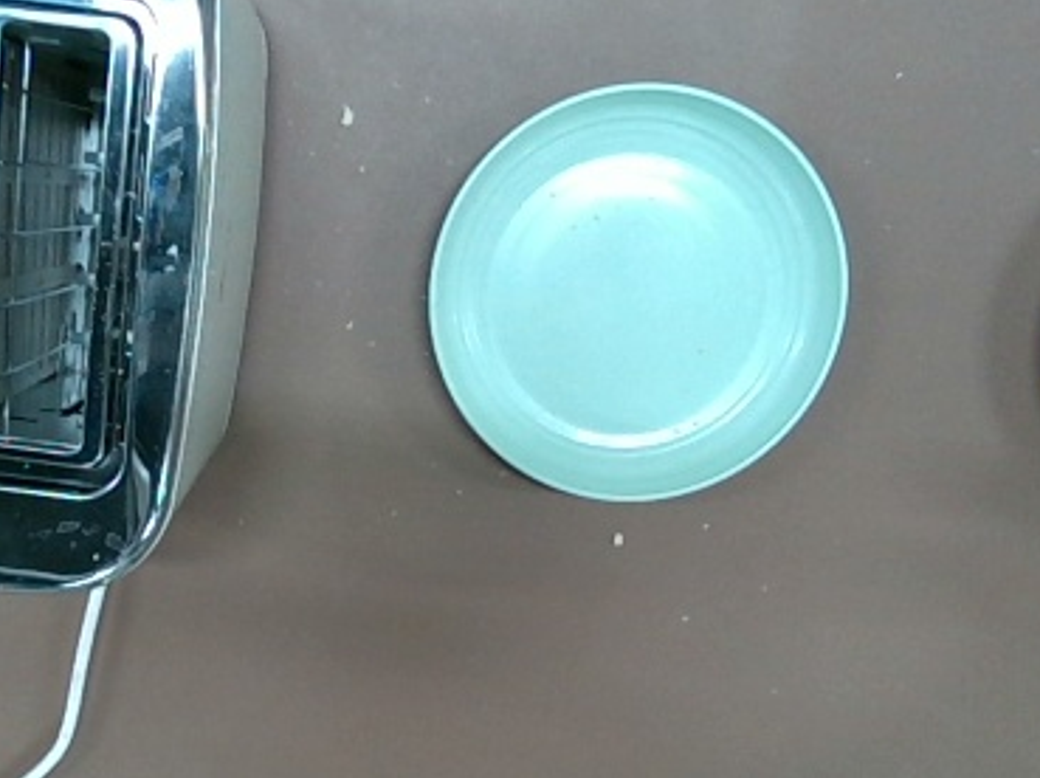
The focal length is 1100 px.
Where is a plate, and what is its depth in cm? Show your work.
Position in the image: (638, 288)
Edge pixels: (429, 293), (846, 293)
Apparent span = 846 - 429 = 417 px
Actual span: about 20.0 cm
Distance = focal length * actual span / apparent span = 1100 * 20.0 / 417 = 52.8 cm
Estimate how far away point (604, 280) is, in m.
0.53
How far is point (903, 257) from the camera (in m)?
0.54
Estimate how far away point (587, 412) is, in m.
0.55
